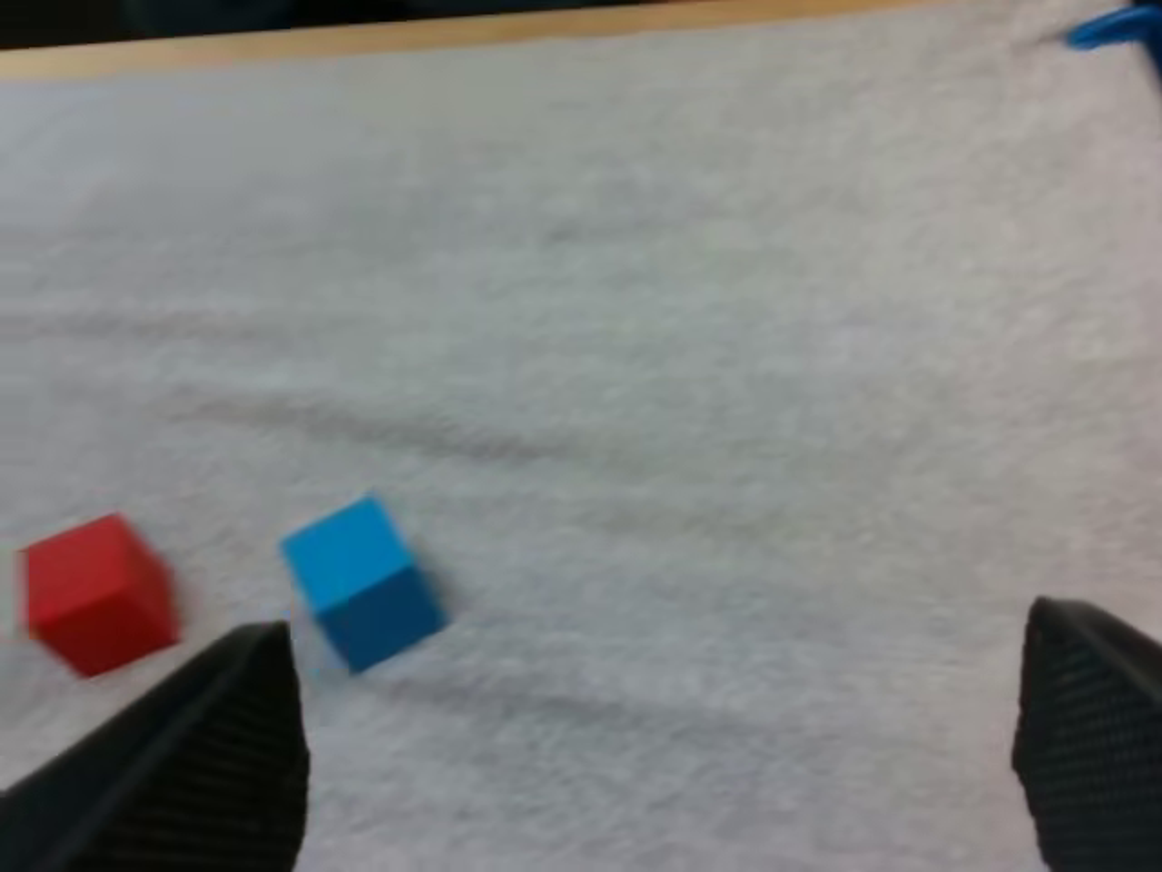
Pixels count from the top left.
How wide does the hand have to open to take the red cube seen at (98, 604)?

0.06m

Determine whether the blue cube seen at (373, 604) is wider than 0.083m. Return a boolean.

false

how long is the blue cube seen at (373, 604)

0.06m

